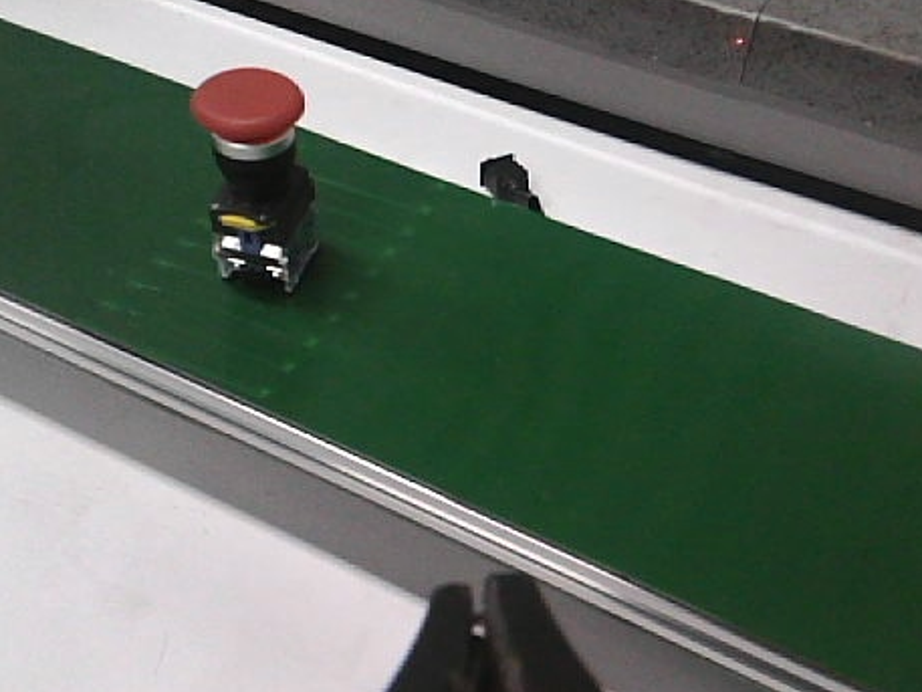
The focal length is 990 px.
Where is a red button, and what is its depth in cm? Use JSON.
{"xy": [249, 105], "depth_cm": 31.6}
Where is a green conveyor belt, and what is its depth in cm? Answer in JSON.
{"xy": [894, 515], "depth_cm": 32.3}
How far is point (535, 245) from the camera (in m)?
0.403
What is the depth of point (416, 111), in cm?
58.4
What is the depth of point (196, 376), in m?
0.345
